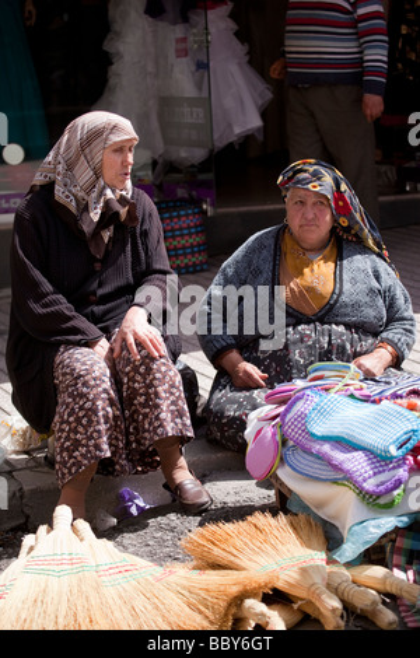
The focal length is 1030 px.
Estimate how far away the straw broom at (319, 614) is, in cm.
283.4
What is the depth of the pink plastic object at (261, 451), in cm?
352.0
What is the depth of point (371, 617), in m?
2.822
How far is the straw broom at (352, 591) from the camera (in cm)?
289.8
